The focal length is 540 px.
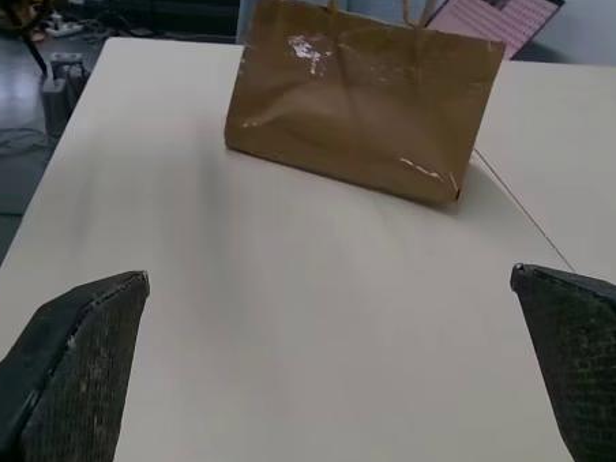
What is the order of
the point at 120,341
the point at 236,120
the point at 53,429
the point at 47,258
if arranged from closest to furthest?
the point at 53,429, the point at 120,341, the point at 47,258, the point at 236,120

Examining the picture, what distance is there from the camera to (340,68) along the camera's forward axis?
422 millimetres

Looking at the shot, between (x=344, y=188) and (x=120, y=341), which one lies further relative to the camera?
(x=344, y=188)

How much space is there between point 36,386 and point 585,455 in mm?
78

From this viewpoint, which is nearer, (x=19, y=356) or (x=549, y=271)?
(x=19, y=356)

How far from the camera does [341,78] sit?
16.65 inches

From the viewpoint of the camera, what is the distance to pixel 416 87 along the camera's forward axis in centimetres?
41.3

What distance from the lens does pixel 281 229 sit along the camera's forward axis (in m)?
0.367

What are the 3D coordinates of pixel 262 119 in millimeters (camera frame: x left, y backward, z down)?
(37, -433, -91)

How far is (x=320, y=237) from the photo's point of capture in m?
0.366

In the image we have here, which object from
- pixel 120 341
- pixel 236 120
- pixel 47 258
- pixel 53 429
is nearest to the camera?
pixel 53 429

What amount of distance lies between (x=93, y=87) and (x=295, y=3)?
226 mm

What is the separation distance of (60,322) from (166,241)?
0.900ft

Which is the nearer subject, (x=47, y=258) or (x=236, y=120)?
(x=47, y=258)

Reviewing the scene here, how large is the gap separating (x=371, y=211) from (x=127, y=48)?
15.39 inches

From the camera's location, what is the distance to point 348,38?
16.49 inches

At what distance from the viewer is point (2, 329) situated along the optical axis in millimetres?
270

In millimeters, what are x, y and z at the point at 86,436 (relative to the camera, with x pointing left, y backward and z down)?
(30, -71, 28)

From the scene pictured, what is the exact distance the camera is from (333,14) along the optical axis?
1.365 ft

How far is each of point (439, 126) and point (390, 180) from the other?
55 millimetres

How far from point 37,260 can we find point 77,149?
13.6 cm

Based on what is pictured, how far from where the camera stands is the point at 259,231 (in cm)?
36.2

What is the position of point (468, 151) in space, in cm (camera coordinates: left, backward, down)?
(-12.0, -40.7, -6.0)
